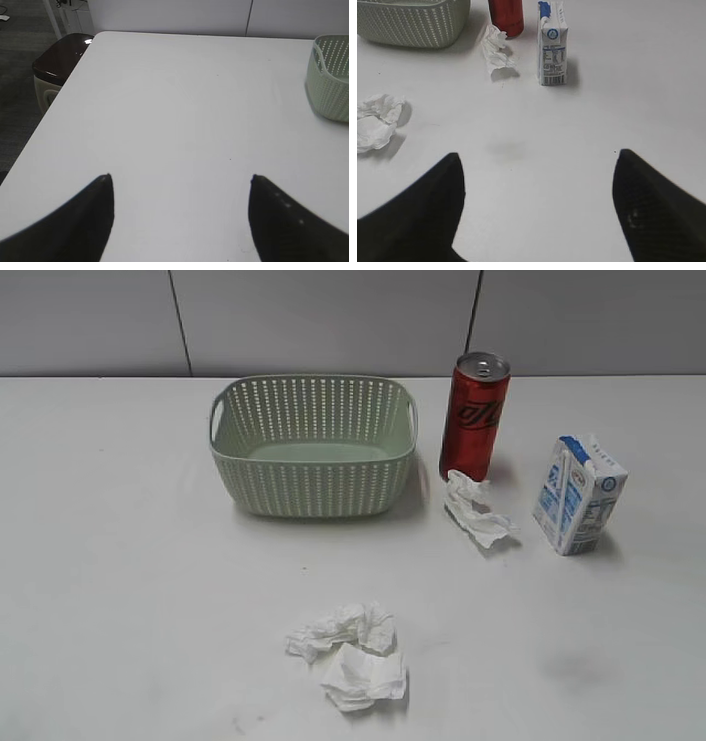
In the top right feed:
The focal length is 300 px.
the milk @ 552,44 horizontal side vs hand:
Right
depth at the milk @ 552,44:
39.6 cm
